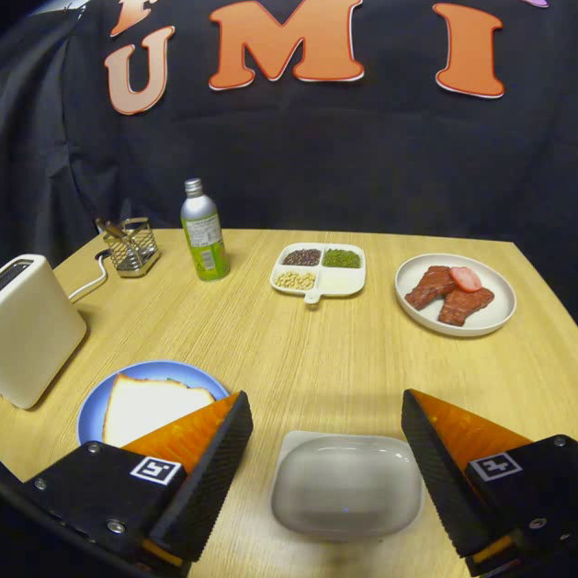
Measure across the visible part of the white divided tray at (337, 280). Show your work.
True size ≈ 16.2 cm
Edges: (270, 273), (365, 273)
Apparent size = 365 - 270 = 95 px
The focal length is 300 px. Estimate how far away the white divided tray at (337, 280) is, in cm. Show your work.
Depth = focal length × true size / apparent size = 300 × 16.2 / 95 = 51.2 cm
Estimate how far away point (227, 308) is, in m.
0.45
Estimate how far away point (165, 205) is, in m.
0.83
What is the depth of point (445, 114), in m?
0.52
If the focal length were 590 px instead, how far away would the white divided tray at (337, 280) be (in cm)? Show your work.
Depth = focal length × true size / apparent size = 590 × 16.2 / 95 = 100.6 cm
